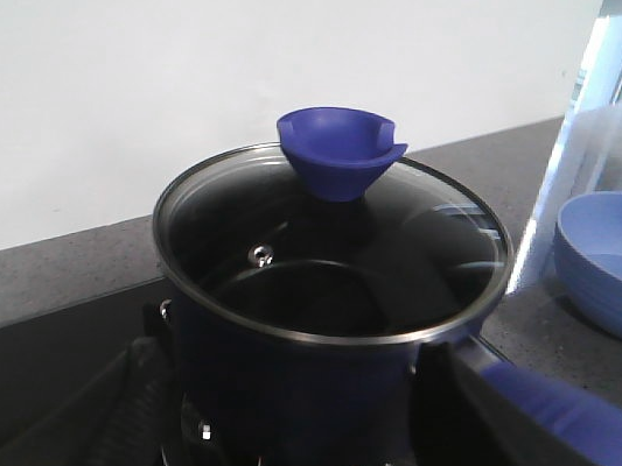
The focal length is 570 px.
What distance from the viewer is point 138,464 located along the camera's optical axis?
9.4 cm

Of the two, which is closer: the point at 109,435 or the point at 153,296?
the point at 109,435

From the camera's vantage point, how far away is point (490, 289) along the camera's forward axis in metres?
0.245

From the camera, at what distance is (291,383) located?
228 millimetres

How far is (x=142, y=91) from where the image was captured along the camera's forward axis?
471mm

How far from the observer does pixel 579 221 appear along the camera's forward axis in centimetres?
48.0

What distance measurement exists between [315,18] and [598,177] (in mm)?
371

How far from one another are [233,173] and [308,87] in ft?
0.899

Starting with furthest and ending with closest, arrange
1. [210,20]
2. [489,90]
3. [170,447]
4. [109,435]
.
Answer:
[489,90] > [210,20] > [170,447] > [109,435]

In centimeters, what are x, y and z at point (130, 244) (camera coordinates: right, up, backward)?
(-15.7, -1.0, -49.5)

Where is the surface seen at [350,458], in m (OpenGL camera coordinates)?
(0.017, -0.099, -0.257)

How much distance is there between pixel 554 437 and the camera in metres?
0.083

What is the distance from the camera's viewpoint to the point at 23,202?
1.542ft

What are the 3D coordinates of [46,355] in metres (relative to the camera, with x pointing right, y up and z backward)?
(-0.180, -0.084, -0.391)

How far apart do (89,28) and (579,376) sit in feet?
1.423

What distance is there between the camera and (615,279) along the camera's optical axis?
39.6 cm

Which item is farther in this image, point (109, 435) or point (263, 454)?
point (263, 454)

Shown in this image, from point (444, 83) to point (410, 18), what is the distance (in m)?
0.101

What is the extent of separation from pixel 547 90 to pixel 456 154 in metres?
0.186

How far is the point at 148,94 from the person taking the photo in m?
0.474

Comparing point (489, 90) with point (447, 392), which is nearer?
point (447, 392)

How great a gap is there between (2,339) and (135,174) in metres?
0.177

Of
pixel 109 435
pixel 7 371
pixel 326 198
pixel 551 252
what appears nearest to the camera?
pixel 109 435
